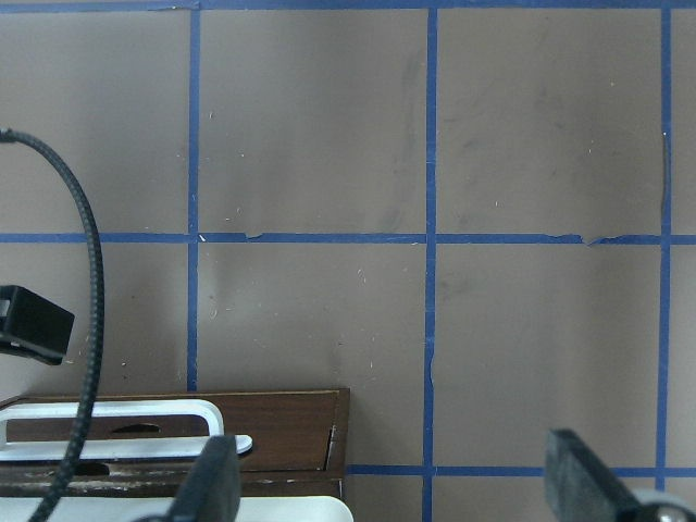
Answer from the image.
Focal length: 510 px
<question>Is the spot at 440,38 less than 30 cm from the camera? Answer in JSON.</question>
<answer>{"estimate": false}</answer>
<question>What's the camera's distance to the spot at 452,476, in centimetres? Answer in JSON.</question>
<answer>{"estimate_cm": 51.9}</answer>
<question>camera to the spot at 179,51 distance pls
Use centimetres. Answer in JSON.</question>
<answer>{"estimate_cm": 51.5}</answer>
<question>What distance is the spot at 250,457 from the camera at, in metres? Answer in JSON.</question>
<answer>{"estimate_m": 0.376}</answer>
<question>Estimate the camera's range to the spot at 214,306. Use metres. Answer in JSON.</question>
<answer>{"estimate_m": 0.519}</answer>
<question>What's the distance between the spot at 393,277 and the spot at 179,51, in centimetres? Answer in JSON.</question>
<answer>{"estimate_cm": 31.7}</answer>
